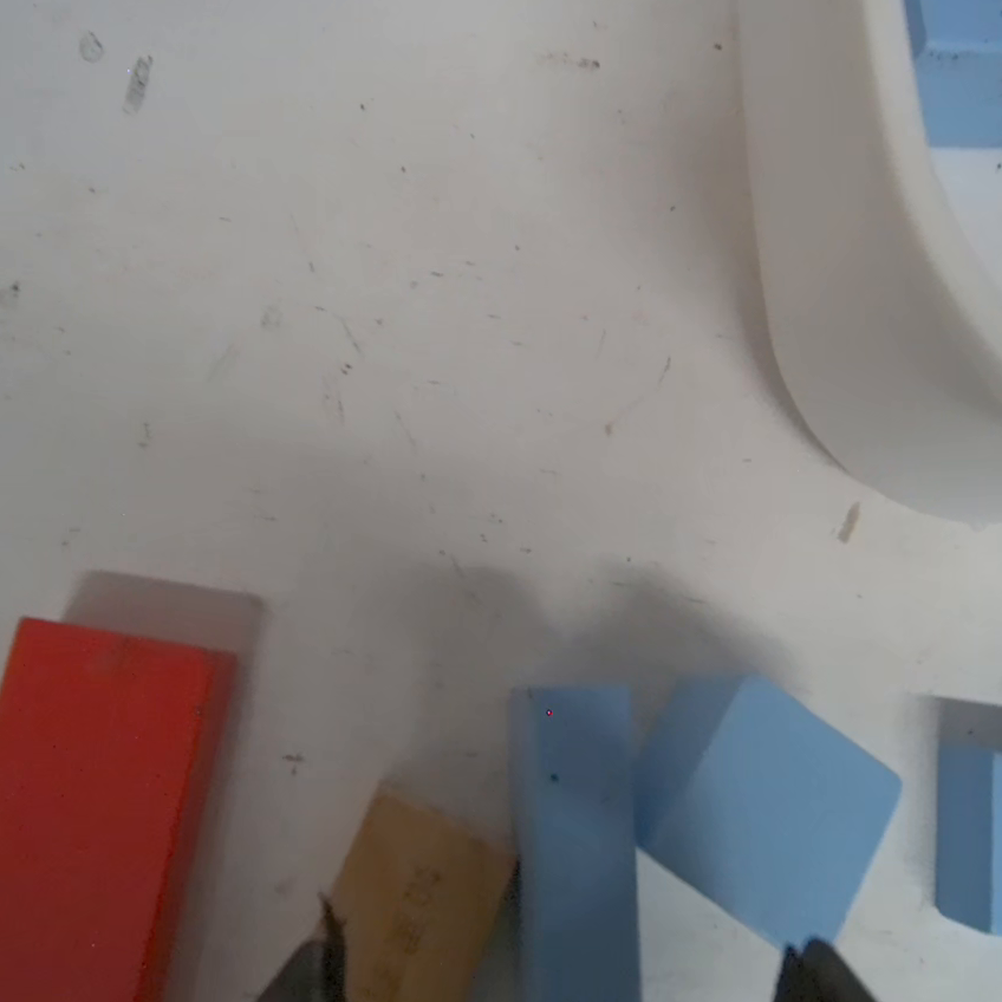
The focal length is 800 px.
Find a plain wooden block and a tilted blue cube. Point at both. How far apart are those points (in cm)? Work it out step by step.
Plain wooden block: pixel (415, 903), depth ≈ 11.9 cm
Tilted blue cube: pixel (765, 804), depth ≈ 11.6 cm
Difference across the image ≈ 5.4 cm
Depth difference = 11.9 − 11.6 = 0.3 cm
Total distance = √(difference across the image² + depth difference²) = √(5.4² + 0.3²) = 5.4 cm
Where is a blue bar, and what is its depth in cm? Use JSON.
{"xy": [574, 916], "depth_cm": 11.0}
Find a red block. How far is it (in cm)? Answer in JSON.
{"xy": [65, 864], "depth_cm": 11.2}
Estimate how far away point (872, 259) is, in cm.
10.9
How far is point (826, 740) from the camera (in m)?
0.119
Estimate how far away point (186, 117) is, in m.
0.151
